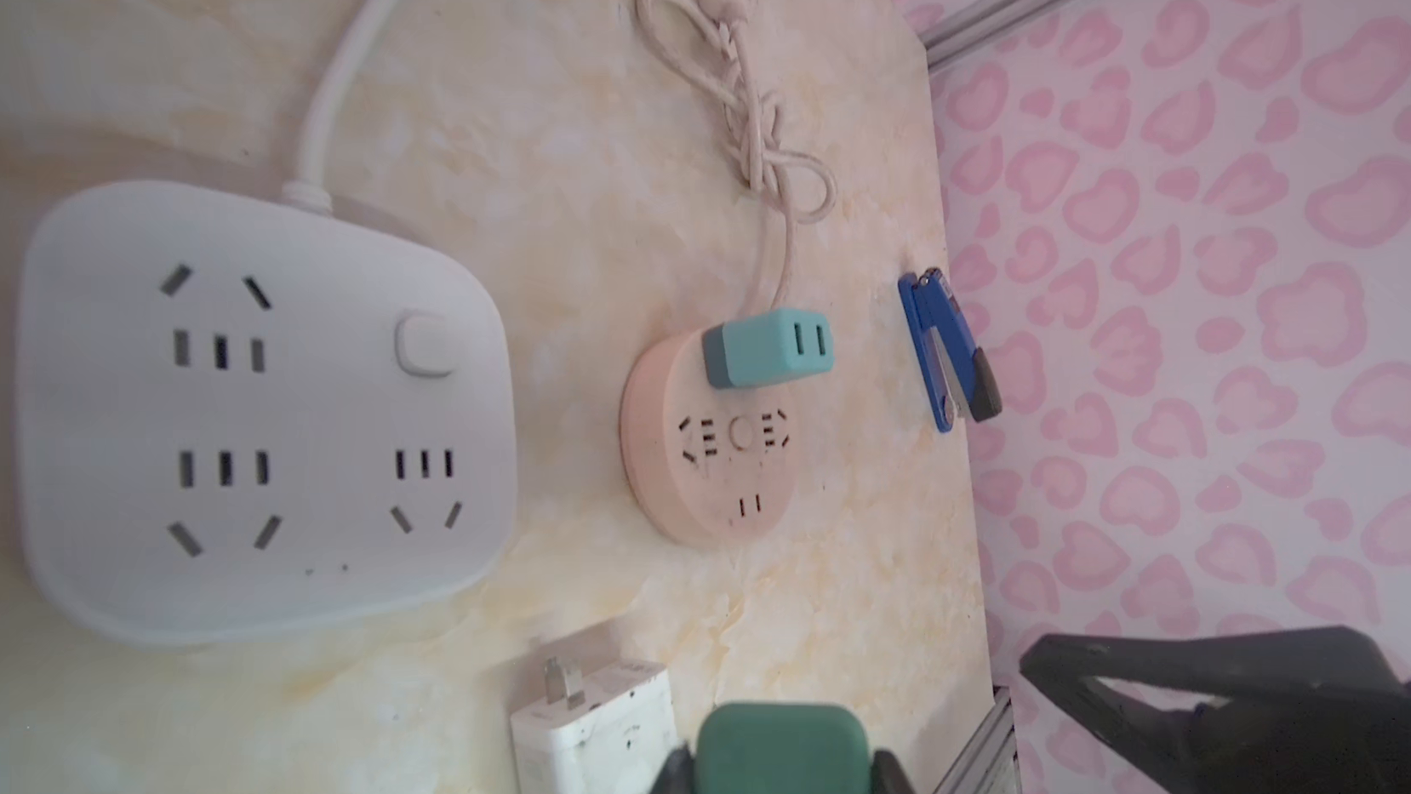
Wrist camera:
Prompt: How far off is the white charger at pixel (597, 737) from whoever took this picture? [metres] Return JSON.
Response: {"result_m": 0.198}

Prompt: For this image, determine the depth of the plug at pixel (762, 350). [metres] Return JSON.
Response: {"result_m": 0.243}

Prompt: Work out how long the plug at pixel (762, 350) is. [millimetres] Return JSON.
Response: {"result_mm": 58}

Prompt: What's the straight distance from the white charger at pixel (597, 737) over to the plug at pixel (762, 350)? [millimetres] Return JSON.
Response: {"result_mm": 151}

